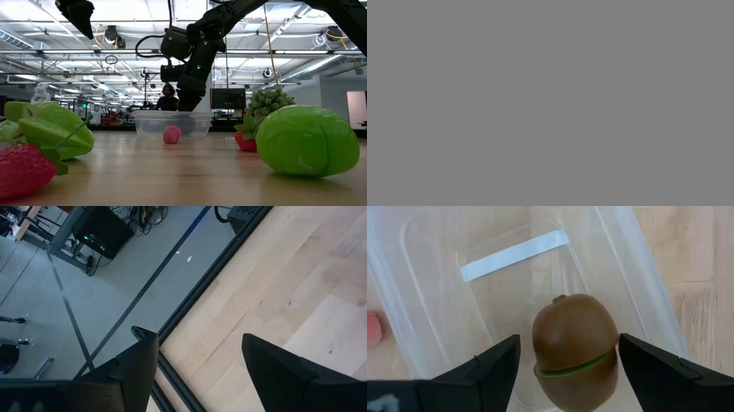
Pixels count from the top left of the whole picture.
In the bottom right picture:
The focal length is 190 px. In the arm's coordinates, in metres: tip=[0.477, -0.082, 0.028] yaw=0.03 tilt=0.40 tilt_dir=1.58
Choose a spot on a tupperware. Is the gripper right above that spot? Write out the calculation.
Tupperware: at (430, 320)
Spot straight below the gripper: (568, 341)
Error right in the picture ≈ -0.100 m
Error up in the picture ≈ 0.012 m
Picture right, in the arm's axes = (cos(yaw), sin(yaw)) = (cos(0.03), sin(0.03)) = (1.000, 0.030)
Picture up, in the arm's axes = (-sin(yaw), cos(yaw)) = (-0.030, 1.000)
Move = error right × picture right + error up × picture up = -0.100 × (1.000, 0.030) + 0.012 × (-0.030, 1.000) = (-0.100, 0.009) m
Target = tip + move = (0.477, -0.082) + (-0.100, 0.009) = (0.377, -0.073) m
Length of the move = √((-0.100)² + 0.009²) = 0.100 m
Lined up (within 0.02 m)? 0.100 ≥ 0.02, so no
